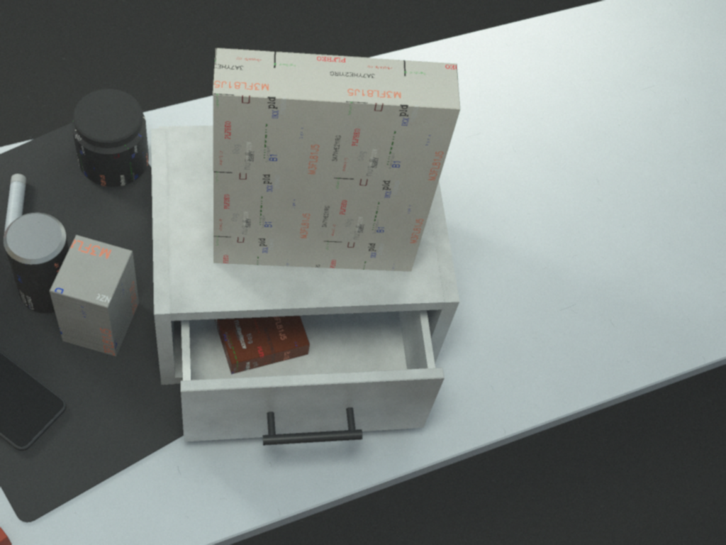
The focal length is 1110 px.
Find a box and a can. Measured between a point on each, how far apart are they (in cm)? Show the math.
Box: pixel (327, 157), depth ≈ 99.7 cm
Can: pixel (35, 257), depth ≈ 119.1 cm
Offset across the image ≈ 33.1 cm
Depth offset = 119.1 − 99.7 = 19.4 cm
Total distance = √(offset across the image² + depth offset²) = √(33.1² + 19.4²) = 38.4 cm
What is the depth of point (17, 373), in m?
1.24
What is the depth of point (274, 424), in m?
1.16
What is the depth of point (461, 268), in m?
1.39
